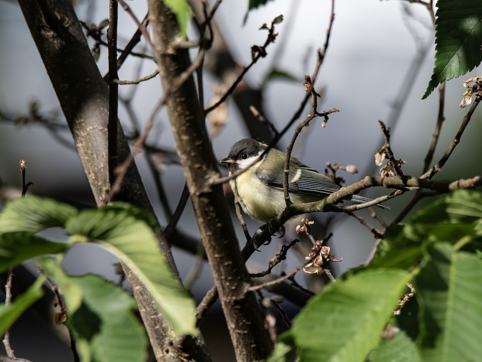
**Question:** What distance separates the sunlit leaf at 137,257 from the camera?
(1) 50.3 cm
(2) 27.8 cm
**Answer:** 1

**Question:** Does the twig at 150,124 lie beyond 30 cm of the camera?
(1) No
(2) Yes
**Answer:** 2

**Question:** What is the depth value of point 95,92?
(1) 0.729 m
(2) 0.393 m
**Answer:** 1

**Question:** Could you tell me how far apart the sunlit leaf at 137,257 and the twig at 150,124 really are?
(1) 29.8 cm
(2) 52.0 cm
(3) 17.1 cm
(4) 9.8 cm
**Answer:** 4

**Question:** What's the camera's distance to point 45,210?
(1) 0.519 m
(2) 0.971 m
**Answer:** 1

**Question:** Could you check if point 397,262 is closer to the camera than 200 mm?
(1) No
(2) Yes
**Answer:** 1

